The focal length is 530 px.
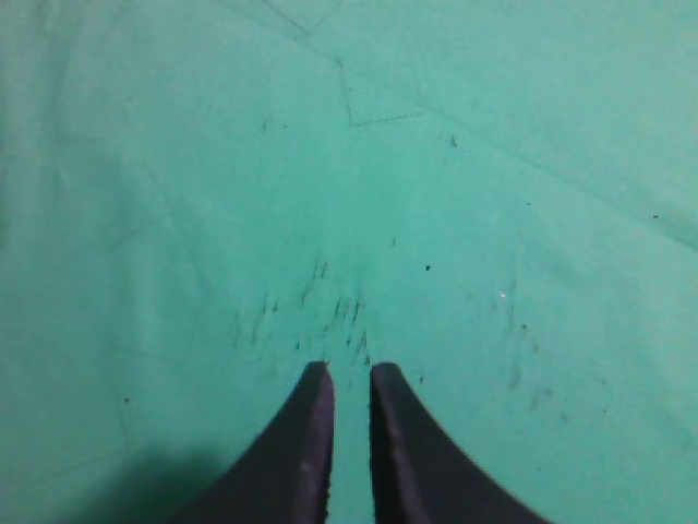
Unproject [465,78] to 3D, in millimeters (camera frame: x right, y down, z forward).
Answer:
(50, -72, 236)

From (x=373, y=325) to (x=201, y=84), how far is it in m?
0.131

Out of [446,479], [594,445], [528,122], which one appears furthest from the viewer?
[528,122]

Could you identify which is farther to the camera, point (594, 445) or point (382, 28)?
point (382, 28)

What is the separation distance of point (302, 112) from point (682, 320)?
0.178 metres

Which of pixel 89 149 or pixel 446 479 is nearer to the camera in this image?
pixel 446 479

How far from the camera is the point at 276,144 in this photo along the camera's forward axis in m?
0.234

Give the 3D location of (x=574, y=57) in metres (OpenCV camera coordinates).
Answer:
(0.097, -0.081, 0.235)

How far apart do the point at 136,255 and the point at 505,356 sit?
6.24 inches

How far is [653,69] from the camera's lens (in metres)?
0.232

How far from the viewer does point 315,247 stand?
22.6 cm

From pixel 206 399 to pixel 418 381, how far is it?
86 millimetres

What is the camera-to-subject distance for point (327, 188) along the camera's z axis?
0.755 ft

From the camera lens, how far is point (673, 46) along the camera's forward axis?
9.18 inches

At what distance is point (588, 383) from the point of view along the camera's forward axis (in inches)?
8.38

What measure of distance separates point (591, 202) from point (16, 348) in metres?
0.246

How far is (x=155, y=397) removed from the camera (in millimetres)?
218

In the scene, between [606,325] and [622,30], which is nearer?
[606,325]

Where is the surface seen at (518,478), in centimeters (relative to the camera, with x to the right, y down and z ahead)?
(6.4, 9.1, 20.8)

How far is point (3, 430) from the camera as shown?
0.713ft

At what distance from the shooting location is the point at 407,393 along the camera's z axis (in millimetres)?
99

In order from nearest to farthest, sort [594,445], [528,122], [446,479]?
[446,479], [594,445], [528,122]

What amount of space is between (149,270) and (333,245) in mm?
78
